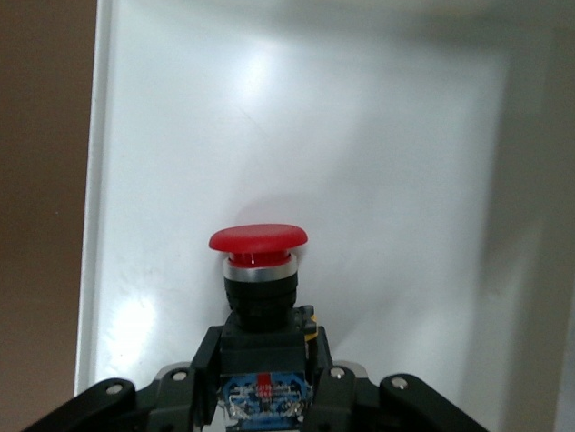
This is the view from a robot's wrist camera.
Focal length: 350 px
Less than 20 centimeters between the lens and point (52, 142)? nope
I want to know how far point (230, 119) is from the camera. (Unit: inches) 6.2 inches
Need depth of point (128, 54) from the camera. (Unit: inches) 5.9 inches
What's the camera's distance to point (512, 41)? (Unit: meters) 0.157 meters
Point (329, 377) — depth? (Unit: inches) 4.5 inches
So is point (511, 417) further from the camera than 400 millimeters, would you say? nope
